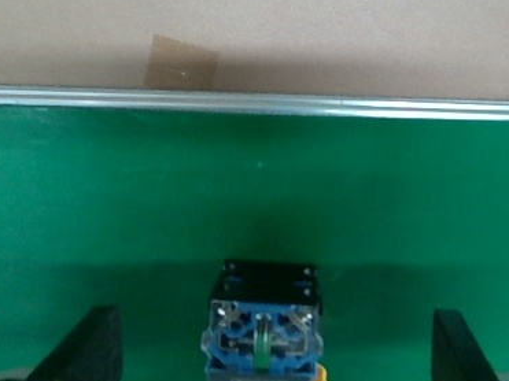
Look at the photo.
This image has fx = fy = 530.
A vertical line starts at the photo's centre and slides sideways. To reach a side edge without ever crossing the belt at 491,211, which way should it slide, left or right?
left

Is the x-value of the button at 262,347 larger than that of the belt at 491,211 in the image?
no

